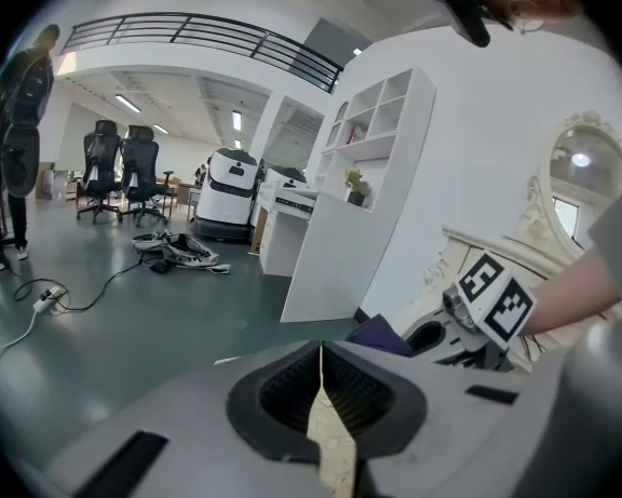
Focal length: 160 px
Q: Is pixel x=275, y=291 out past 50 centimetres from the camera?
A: Yes
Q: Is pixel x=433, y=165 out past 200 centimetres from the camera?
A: No
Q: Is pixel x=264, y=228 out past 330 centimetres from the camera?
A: No
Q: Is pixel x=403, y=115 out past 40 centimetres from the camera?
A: Yes
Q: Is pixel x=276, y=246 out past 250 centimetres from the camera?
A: No
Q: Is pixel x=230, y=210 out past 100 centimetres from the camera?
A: Yes
